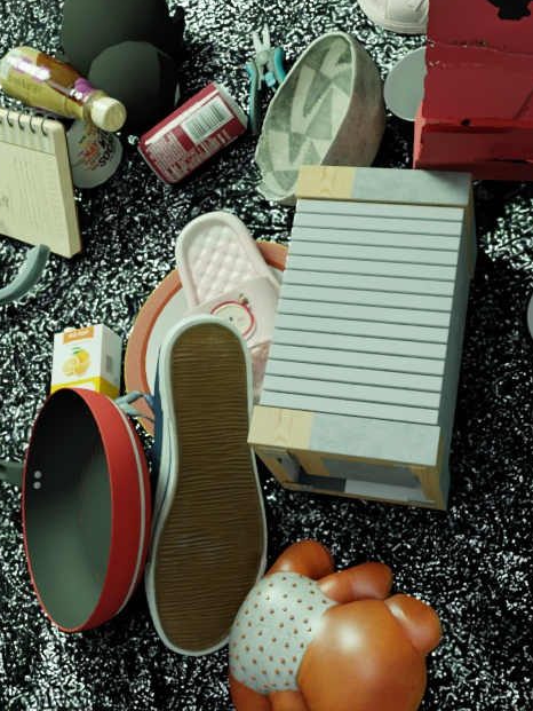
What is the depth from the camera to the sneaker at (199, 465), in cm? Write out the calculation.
Opposite edges: (218, 317), (201, 656)
Actual span across the view: about 30.3 cm
Span in the image = sqrt((218 - 201)^2 + (656 - 317)^2) = 339 px
Focal length: about 1050 px
Distance = focal length * actual span / span in the image = 1050 * 30.3 / 339 = 93.8 cm
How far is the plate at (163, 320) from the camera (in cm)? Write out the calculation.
Opposite edges: (283, 245), (138, 420)
Actual span across the view: about 22.4 cm
Span in the image = sqrt((283 - 138)^2 + (420 - 245)^2) = 227 px
Distance = focal length * actual span / span in the image = 1050 * 22.4 / 227 = 103.6 cm
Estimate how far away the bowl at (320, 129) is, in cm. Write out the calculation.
Opposite edges: (351, 35), (280, 204)
Actual span across the view: about 18.1 cm
Span in the image = sqrt((351 - 280)^2 + (204 - 35)^2) = 183 px
Distance = focal length * actual span / span in the image = 1050 * 18.1 / 183 = 103.9 cm
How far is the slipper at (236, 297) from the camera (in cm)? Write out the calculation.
Opposite edges: (177, 237), (266, 366)
Actual span across the view: about 15.0 cm
Span in the image = sqrt((266 - 177)^2 + (366 - 237)^2) = 157 px
Distance = focal length * actual span / span in the image = 1050 * 15.0 / 157 = 100.3 cm
